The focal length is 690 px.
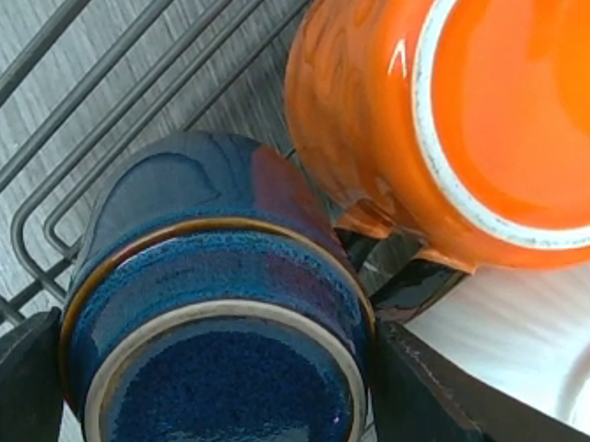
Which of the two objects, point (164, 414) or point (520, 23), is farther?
point (520, 23)

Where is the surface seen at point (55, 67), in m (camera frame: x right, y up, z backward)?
(-0.082, 0.052, -0.232)

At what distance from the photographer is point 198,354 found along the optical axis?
118mm

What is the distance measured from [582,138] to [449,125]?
30mm

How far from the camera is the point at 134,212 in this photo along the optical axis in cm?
13.7

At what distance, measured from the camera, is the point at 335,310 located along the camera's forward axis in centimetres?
12.6

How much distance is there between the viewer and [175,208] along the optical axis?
5.20 inches

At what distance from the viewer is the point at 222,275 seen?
0.394 ft

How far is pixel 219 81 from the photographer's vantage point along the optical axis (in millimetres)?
242

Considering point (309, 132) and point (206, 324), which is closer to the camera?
point (206, 324)

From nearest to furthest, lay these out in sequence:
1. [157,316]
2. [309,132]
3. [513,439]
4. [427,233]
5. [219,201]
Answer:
[513,439]
[157,316]
[219,201]
[427,233]
[309,132]

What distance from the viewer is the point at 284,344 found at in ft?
0.393

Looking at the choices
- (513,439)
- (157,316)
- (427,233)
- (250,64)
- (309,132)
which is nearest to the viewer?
(513,439)

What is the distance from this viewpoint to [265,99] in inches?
9.66

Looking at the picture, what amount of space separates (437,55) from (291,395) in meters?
0.072

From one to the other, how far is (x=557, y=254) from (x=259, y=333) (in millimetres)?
73

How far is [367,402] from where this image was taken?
12.8 centimetres

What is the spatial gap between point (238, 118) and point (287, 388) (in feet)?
0.459

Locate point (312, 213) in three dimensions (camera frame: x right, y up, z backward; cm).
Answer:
(0.3, 0.1, -14.8)

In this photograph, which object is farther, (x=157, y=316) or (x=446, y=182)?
(x=446, y=182)

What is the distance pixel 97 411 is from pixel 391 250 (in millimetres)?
157

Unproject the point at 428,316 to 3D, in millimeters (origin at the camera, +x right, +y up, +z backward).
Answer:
(40, -29, -211)

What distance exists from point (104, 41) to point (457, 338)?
0.150 m
